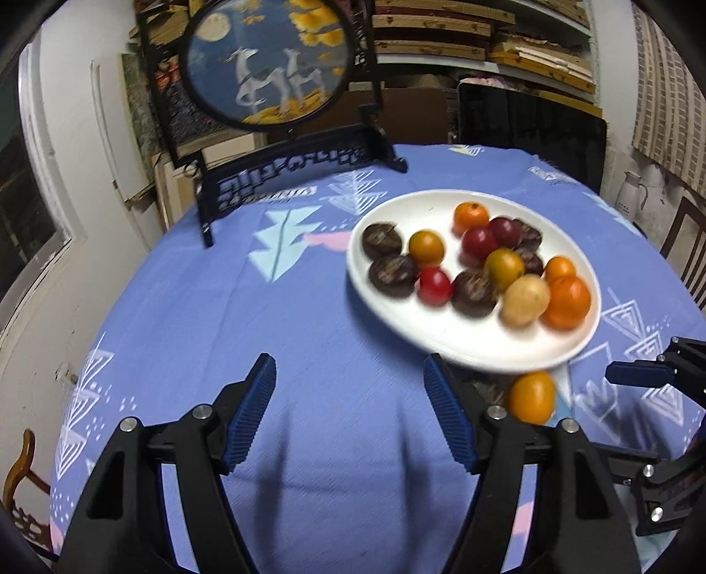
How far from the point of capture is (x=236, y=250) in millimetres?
334

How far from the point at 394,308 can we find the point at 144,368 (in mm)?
242

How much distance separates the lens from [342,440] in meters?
0.154

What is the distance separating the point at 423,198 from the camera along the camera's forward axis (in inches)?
12.37

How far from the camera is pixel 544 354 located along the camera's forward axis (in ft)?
0.537

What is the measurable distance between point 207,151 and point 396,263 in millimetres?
1238

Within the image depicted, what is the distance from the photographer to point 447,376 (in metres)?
0.097

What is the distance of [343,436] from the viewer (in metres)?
0.156

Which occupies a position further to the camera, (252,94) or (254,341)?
(252,94)

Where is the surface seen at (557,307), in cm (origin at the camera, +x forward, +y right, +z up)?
(16.9, 16.5, -1.4)

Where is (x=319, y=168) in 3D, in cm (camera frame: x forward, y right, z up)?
(47.2, -5.5, 23.0)

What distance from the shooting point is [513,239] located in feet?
0.772

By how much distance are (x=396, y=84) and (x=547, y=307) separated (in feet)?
4.033

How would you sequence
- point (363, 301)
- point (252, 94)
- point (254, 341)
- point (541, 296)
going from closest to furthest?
point (541, 296) → point (254, 341) → point (363, 301) → point (252, 94)

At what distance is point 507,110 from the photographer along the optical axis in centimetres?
85.9

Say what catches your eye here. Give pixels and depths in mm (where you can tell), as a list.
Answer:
- white plate [441, 345]
- white kettle [631, 194]
- yellow-orange fruit [532, 397]: 128 mm
- blue cloth [308, 309]: 242 mm
- round embroidered screen [269, 61]

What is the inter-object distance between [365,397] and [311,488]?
2.86 inches

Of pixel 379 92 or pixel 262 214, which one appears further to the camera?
pixel 379 92
